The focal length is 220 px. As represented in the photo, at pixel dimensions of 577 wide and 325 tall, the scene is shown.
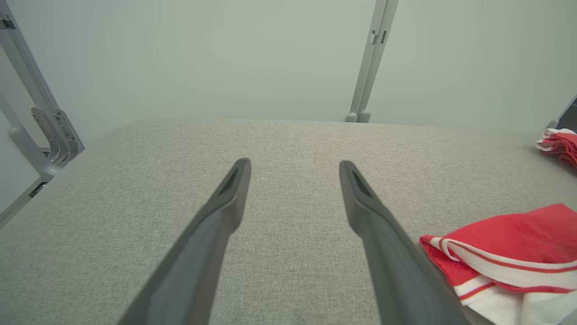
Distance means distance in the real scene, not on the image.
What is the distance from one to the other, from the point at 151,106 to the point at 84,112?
0.695 ft

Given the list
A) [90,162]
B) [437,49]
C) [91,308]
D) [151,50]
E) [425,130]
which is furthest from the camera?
[437,49]

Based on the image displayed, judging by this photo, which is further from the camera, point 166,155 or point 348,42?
point 348,42

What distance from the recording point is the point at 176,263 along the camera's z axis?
6.1 cm

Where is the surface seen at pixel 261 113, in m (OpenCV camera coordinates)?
(-0.087, -0.140, 0.731)

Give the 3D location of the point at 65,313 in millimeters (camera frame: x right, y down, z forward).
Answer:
(-180, 128, 163)

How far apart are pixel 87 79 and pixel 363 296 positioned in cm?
83.9

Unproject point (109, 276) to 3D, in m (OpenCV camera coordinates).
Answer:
(-0.160, 0.108, 0.188)

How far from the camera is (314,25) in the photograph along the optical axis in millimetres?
598

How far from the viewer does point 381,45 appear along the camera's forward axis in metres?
0.637

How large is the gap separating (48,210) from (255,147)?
0.262 m

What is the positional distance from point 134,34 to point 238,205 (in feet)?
2.284

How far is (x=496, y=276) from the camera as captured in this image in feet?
0.594

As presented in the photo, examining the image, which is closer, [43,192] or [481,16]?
[43,192]

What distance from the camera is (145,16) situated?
1.765 ft

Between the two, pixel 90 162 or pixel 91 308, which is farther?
pixel 90 162

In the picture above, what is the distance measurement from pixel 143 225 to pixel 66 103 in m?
0.702

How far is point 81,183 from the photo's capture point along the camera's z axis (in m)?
0.275

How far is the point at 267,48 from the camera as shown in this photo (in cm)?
61.9

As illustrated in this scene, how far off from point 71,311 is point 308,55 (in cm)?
67.6

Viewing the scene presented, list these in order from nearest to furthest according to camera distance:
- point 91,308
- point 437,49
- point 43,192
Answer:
1. point 91,308
2. point 43,192
3. point 437,49

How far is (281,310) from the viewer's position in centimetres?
17.7

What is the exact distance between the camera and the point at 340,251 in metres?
0.218
